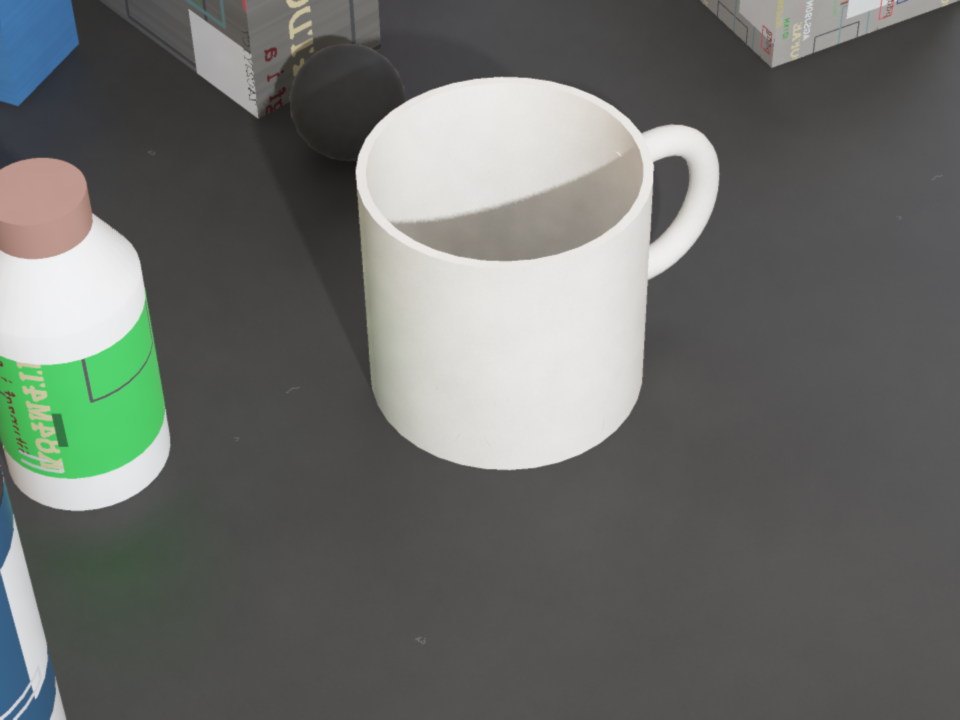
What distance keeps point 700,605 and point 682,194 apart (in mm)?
191

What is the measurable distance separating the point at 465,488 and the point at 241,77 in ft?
0.699

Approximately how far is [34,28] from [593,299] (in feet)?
0.945

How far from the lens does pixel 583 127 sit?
68.6cm

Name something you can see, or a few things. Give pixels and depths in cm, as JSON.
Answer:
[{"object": "bottle", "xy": [73, 346], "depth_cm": 62.4}]

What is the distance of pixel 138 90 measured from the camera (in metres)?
0.826

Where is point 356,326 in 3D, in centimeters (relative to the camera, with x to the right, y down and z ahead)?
(-4.2, -1.1, 73.1)

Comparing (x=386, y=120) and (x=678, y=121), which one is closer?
(x=386, y=120)

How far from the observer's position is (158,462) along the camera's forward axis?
0.681 meters

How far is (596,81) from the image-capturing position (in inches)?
32.52

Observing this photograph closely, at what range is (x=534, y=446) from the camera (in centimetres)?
67.6

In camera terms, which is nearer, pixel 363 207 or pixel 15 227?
pixel 15 227

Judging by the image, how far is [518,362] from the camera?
0.649 metres

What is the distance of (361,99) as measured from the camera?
764 millimetres

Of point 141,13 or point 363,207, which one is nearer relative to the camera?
point 363,207

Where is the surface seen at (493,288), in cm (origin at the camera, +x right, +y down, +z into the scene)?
(0.4, -2.1, 62.7)

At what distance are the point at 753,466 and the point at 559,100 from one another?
13.3 centimetres

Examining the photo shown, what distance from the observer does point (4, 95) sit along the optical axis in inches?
32.20
